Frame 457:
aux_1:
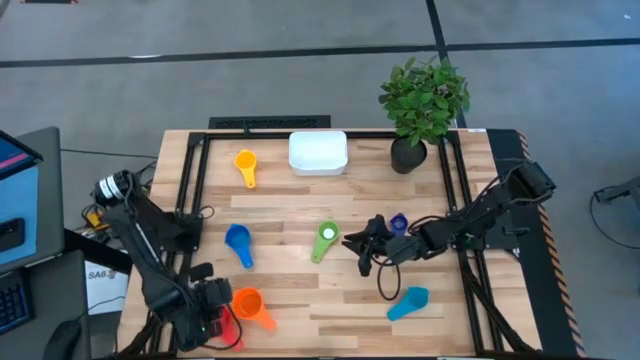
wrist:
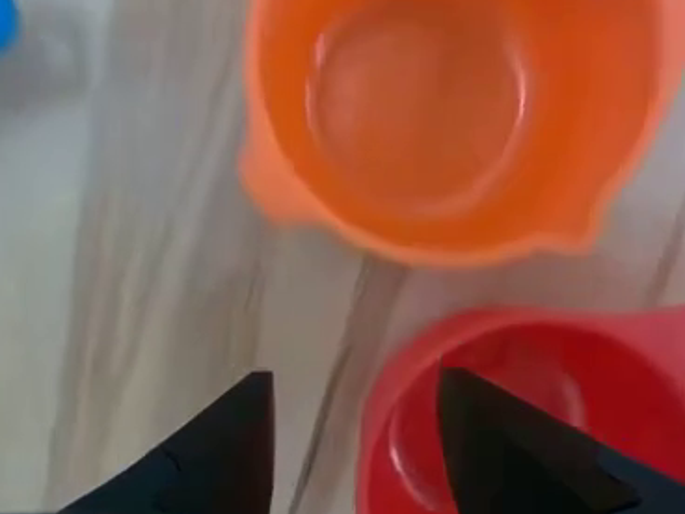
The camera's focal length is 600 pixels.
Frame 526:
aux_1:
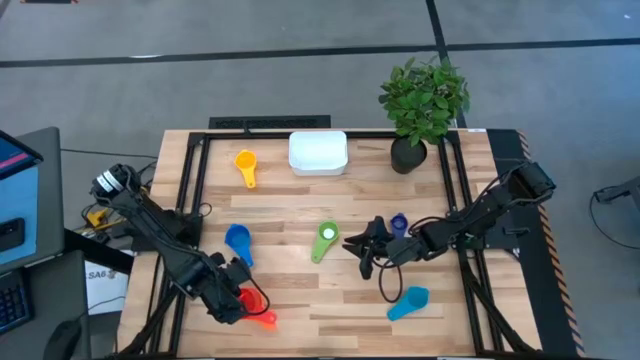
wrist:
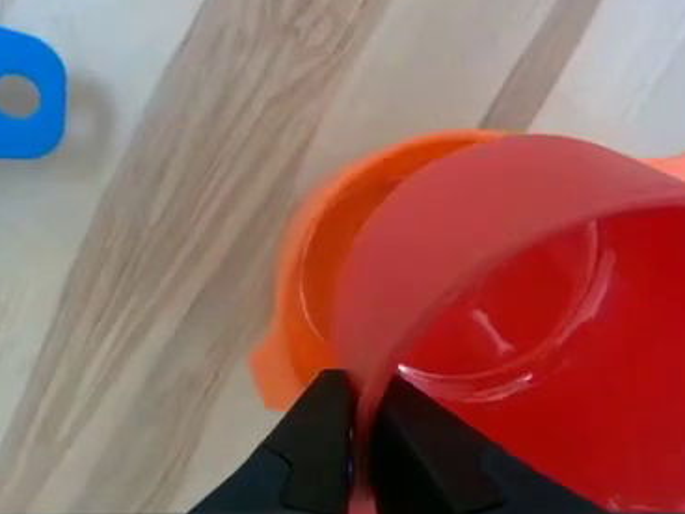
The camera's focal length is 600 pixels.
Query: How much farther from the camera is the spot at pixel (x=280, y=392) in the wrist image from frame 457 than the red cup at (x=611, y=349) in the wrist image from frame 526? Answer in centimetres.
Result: 4.5 centimeters.
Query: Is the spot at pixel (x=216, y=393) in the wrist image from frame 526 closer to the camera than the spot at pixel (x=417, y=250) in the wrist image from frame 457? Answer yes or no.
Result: No.
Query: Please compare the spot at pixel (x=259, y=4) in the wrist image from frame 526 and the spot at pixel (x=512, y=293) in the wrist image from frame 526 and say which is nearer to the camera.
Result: The spot at pixel (x=512, y=293) in the wrist image from frame 526.
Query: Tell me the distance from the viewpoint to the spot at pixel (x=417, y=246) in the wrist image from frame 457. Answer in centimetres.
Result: 13.6 centimeters.
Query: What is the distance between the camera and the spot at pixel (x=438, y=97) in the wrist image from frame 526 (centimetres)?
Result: 20.4 centimeters.
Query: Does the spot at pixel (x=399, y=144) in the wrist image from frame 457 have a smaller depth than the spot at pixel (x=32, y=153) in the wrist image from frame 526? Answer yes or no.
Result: No.
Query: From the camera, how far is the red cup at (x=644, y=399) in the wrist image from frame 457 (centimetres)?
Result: 16.3 centimeters.
